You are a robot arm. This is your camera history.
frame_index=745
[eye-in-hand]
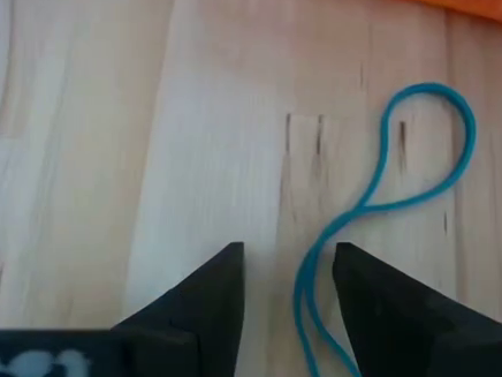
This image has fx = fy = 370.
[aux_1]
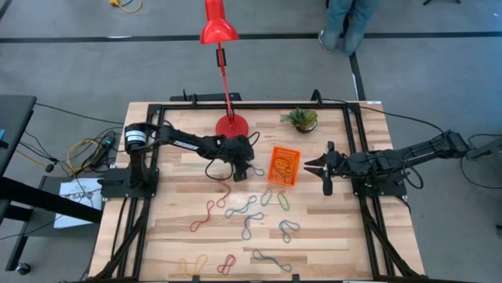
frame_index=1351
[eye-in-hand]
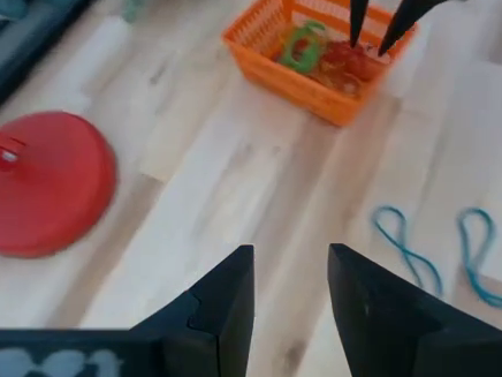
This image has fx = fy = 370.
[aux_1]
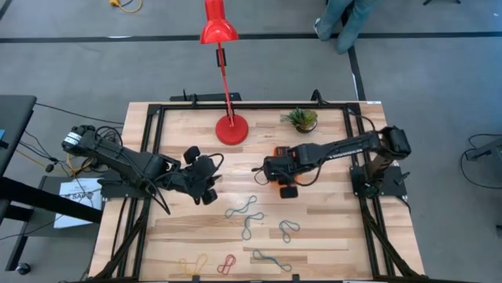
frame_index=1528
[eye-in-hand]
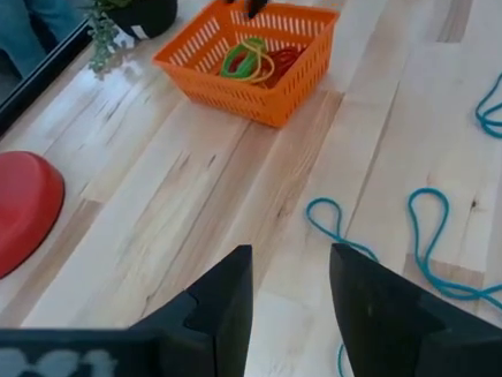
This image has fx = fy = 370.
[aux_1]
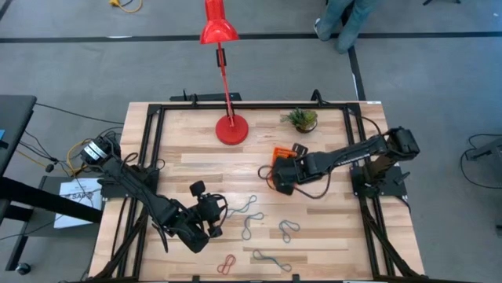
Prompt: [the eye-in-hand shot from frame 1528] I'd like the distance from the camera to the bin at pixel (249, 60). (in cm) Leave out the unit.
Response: 38.6

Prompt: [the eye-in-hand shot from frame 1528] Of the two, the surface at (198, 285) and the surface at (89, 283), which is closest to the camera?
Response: surface at (198, 285)

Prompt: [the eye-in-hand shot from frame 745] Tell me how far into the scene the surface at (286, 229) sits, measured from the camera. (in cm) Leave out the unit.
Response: 10.5

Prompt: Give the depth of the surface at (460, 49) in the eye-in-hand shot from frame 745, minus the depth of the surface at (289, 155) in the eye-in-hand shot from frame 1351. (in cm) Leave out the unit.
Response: -24.4

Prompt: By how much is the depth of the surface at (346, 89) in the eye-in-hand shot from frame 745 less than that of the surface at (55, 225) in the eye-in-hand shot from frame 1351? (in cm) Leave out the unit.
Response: 20.9

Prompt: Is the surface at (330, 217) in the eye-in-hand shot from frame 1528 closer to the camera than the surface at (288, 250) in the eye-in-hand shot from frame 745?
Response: no

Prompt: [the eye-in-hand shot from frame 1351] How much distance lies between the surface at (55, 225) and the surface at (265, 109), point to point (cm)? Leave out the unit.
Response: 22.4

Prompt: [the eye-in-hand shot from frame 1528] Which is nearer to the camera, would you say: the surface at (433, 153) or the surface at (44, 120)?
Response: surface at (433, 153)

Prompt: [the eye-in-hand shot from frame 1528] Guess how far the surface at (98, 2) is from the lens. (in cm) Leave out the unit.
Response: 46.5

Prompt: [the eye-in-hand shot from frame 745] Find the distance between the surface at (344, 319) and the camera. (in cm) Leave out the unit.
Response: 9.8

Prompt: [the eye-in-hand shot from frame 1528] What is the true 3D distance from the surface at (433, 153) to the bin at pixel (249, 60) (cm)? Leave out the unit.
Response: 20.4

